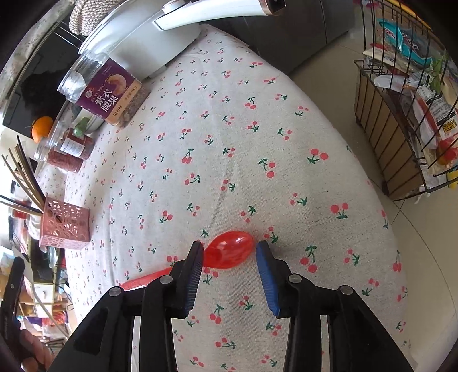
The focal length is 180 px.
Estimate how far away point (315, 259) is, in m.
0.106
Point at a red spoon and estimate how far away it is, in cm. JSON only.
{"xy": [231, 247], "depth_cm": 12.3}
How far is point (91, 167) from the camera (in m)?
0.288
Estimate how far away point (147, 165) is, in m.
0.203
